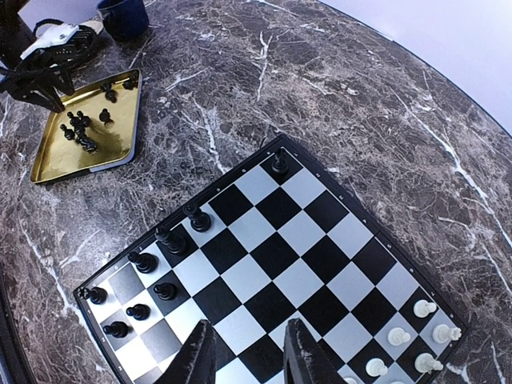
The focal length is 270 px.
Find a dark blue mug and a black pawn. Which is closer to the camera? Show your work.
Dark blue mug: pixel (125, 18), depth ≈ 39.9 cm
Black pawn: pixel (200, 219), depth ≈ 24.3 cm
Compare the depths: 24.3 < 39.9
Closer: black pawn
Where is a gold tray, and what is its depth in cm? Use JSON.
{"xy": [61, 159], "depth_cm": 32.5}
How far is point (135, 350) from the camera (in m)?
0.20
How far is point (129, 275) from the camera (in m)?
0.23
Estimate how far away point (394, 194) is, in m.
0.26
